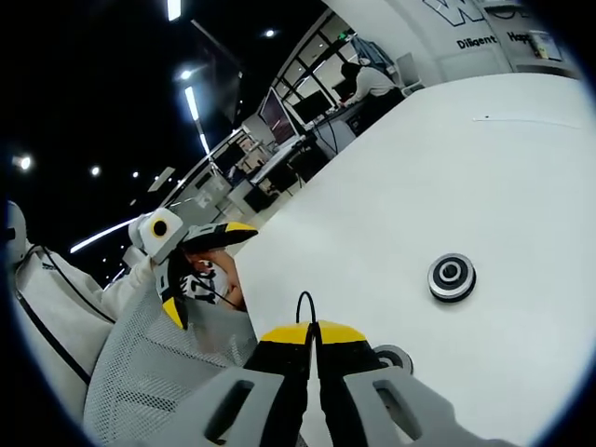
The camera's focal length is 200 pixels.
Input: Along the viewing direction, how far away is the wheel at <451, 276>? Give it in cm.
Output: about 12.1 centimetres
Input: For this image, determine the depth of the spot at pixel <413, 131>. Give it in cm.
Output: about 40.2 centimetres
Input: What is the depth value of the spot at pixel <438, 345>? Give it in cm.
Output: about 10.5 centimetres
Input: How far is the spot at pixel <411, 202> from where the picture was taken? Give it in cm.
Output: about 24.3 centimetres
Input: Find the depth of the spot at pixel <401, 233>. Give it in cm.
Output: about 21.9 centimetres
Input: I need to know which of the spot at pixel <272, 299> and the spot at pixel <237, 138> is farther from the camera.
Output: the spot at pixel <237, 138>
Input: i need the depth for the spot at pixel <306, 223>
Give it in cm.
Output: about 40.4 centimetres
